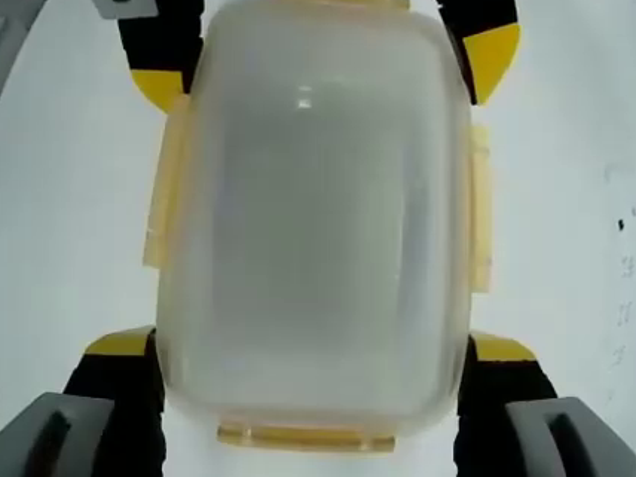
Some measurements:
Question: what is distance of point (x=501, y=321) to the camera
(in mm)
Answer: 173 mm or so.

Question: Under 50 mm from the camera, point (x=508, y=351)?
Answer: no

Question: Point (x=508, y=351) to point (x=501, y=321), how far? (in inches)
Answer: I'd say 4.2 in.

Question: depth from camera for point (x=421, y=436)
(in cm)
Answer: Roughly 16.6 cm from the viewpoint.

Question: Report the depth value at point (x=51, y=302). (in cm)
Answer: Its depth is about 15.7 cm.

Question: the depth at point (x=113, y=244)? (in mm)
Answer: Close to 162 mm.

